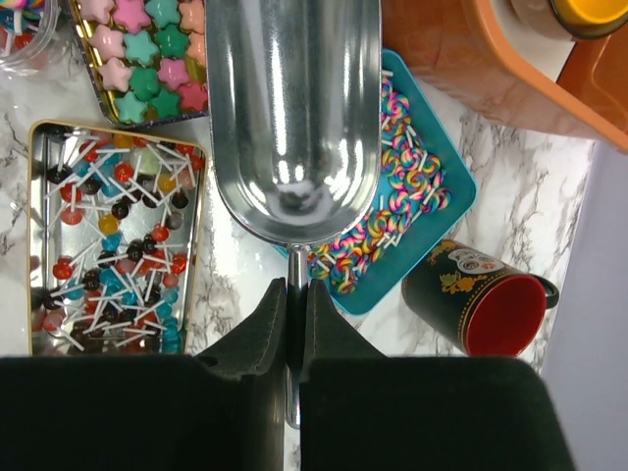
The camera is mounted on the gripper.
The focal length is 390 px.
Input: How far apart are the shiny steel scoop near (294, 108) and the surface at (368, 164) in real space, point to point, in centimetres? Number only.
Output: 3.1
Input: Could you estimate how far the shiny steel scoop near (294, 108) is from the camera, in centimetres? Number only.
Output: 12.3
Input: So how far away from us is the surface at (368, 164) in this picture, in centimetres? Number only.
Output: 13.1
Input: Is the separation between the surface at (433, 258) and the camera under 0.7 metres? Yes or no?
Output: yes
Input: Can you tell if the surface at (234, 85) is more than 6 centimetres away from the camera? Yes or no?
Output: yes
